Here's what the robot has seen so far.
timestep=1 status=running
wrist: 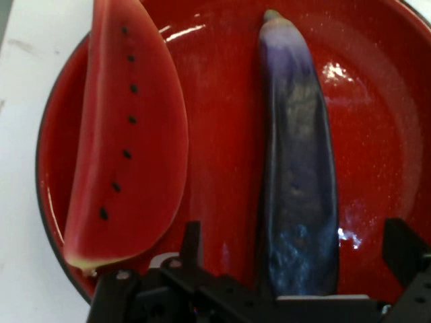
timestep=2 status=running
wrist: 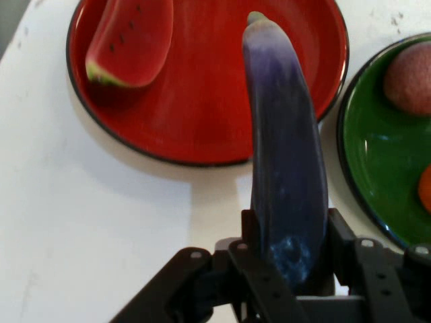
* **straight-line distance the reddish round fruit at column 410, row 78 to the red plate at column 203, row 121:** 0.172 m
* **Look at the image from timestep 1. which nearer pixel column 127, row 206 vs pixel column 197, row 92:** pixel column 127, row 206
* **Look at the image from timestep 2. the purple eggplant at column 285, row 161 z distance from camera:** 0.163 m
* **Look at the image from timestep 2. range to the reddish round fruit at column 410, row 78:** 0.329 m
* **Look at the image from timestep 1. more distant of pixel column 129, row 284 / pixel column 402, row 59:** pixel column 402, row 59
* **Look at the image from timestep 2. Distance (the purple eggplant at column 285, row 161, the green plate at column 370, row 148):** 0.217 m
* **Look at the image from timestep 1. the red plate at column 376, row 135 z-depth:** 0.244 m
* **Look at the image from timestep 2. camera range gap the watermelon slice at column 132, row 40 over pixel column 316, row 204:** 0.165 m
